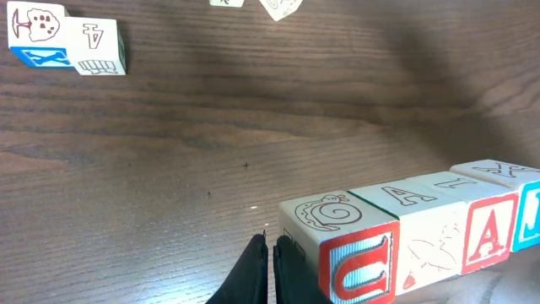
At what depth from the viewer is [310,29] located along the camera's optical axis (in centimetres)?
27.3

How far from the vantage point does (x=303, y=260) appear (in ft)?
0.246

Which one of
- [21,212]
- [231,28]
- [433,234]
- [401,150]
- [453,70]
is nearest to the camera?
[433,234]

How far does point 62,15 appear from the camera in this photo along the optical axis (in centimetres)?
17.5

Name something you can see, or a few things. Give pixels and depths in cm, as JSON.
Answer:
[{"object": "block", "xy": [488, 236], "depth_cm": 10.1}]

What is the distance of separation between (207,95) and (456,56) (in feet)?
1.027

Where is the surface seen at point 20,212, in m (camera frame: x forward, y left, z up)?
(0.177, 0.164, -0.039)

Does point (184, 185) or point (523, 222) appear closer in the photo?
point (523, 222)

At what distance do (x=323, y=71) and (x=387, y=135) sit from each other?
0.309 ft

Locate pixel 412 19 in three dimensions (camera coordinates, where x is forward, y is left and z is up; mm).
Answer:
(322, -166, 157)

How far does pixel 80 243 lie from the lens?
0.607 ft

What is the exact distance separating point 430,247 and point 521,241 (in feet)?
0.168

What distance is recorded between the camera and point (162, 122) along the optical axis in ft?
0.702

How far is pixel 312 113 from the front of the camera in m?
0.259

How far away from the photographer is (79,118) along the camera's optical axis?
0.196 metres

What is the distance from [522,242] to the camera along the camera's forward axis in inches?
4.34

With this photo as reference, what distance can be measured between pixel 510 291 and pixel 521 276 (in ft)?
0.086

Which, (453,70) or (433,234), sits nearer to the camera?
(433,234)
